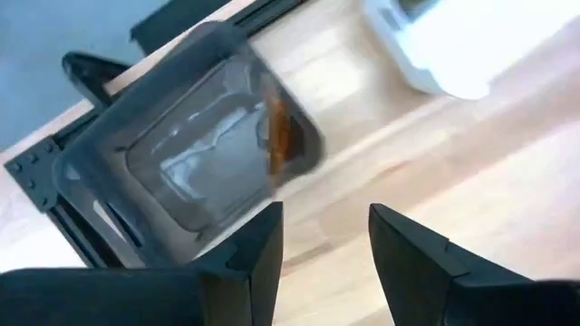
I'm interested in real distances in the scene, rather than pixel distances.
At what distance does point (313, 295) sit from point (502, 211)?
230 millimetres

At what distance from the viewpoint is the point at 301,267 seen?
334 millimetres

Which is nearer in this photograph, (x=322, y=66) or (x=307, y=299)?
(x=322, y=66)

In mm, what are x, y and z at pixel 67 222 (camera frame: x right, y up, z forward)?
(-233, -58, 300)

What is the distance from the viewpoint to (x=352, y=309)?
343 mm

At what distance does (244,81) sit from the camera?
0.966 feet

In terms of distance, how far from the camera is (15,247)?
1.082ft

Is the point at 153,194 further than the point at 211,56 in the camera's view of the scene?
Yes

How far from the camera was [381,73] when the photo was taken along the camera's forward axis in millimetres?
291

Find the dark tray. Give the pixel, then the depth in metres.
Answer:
[163,163], 0.312 metres

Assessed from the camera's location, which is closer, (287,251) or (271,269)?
(271,269)

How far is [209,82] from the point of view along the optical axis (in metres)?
0.295

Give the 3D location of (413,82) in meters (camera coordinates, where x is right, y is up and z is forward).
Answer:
(0.114, 0.079, 0.276)

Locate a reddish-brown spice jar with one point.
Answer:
[282, 136]

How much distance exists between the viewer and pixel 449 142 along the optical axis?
0.304 m

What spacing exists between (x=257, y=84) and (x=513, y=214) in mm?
308

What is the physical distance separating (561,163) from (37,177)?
544mm

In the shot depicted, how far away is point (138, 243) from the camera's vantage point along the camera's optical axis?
1.013 ft

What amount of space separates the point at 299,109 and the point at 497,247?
270 mm
